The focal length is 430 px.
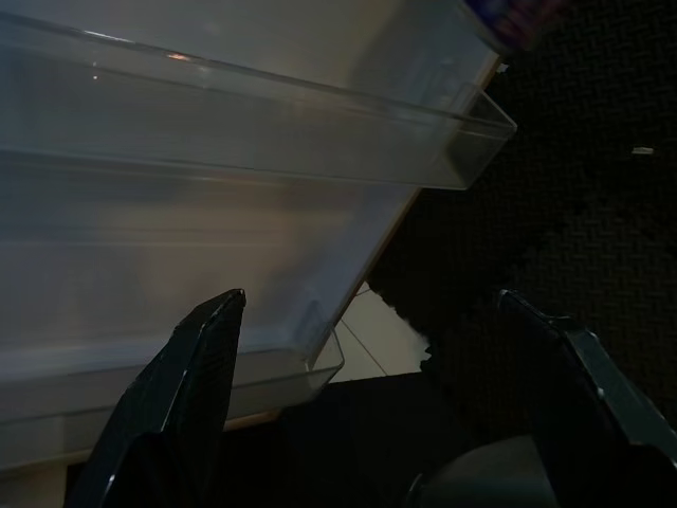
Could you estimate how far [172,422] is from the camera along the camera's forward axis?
0.226 feet

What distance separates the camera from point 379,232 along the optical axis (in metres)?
0.443

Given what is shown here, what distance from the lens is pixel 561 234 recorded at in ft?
2.822

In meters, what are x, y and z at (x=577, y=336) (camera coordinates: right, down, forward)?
(0.048, 0.016, 0.085)

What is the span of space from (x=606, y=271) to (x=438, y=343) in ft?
1.233

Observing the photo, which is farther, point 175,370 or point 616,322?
point 616,322

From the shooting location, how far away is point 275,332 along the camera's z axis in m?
0.546

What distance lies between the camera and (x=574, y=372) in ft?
0.260

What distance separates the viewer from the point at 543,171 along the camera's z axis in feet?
2.931

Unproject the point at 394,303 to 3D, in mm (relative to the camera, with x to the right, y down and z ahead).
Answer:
(135, 123, 1076)

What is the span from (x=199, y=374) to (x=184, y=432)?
0.011 meters

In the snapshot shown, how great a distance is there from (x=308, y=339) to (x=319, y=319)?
3.8 cm

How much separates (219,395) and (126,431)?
23mm

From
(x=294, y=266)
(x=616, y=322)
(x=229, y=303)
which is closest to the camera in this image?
(x=229, y=303)

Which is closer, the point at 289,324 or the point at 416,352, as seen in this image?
the point at 289,324

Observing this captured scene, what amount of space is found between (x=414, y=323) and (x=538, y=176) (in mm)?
443

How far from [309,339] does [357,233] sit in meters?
0.167

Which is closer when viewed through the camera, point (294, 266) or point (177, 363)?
point (177, 363)

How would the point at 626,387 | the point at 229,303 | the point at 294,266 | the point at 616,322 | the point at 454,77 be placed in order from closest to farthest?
the point at 626,387, the point at 229,303, the point at 454,77, the point at 294,266, the point at 616,322

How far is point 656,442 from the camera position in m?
0.064

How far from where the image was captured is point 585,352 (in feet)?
0.264

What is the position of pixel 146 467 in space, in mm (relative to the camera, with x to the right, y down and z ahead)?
(-31, 34, 67)

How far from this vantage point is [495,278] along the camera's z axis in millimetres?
910
